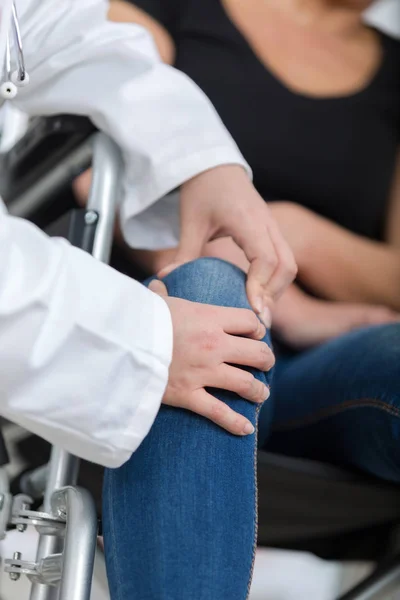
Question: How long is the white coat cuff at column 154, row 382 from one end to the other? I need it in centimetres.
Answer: Judging from the image, the white coat cuff at column 154, row 382 is about 14.5 centimeters long.

